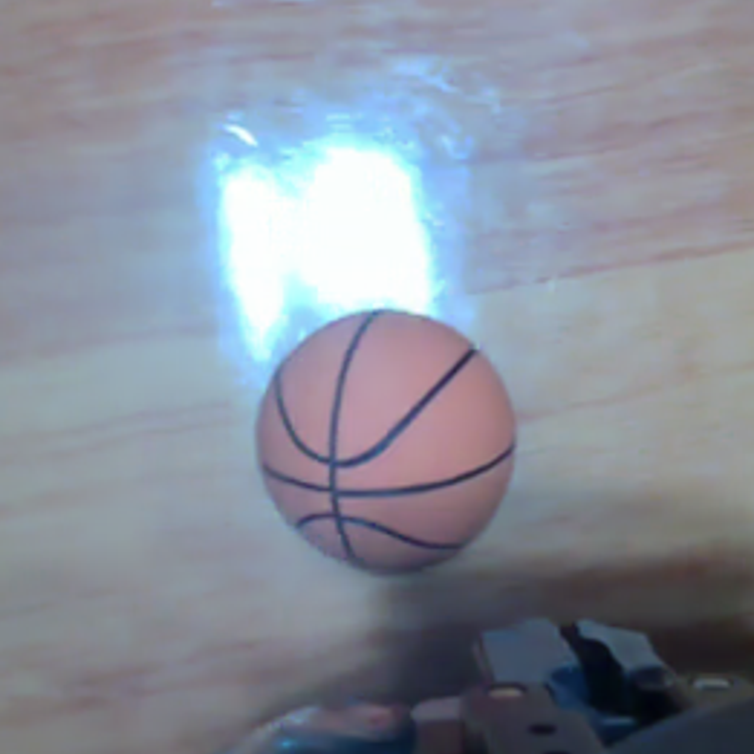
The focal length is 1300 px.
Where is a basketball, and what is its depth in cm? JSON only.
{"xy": [385, 429], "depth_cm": 27.8}
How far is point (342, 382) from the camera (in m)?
0.282
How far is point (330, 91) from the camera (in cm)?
33.8
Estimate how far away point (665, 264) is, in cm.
33.4
